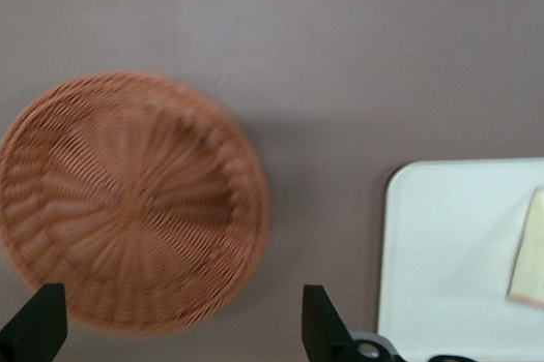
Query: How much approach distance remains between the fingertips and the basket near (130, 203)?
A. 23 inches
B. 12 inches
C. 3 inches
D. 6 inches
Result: B.
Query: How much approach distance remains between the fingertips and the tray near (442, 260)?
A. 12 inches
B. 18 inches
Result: A.
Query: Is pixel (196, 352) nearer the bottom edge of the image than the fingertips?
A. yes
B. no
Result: A.
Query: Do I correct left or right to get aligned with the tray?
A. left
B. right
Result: B.
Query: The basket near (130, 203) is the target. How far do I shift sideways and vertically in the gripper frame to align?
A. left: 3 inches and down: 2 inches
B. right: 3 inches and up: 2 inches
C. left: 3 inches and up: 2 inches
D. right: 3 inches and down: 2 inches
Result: A.
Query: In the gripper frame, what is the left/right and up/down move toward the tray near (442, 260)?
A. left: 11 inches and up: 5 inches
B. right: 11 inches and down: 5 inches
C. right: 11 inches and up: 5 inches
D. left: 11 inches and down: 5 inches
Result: B.
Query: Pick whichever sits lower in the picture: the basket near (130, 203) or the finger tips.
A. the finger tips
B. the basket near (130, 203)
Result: A.
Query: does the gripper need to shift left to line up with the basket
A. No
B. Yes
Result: B.
